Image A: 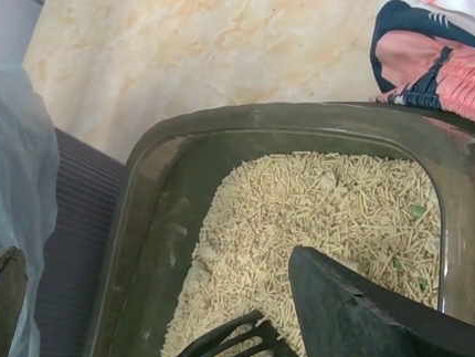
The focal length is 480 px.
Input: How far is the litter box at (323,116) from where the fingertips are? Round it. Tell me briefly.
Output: My estimate: 11 cm.
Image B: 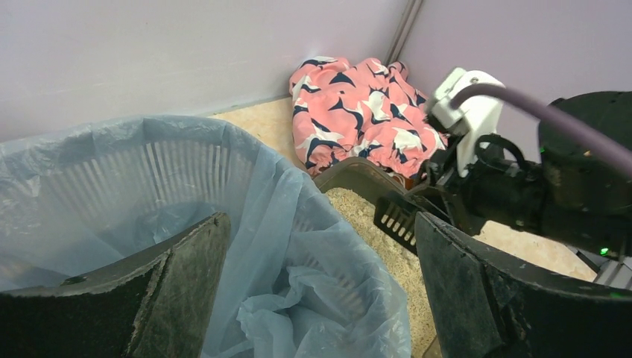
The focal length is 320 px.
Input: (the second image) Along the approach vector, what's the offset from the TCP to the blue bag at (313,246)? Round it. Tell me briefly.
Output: It's 3 cm.
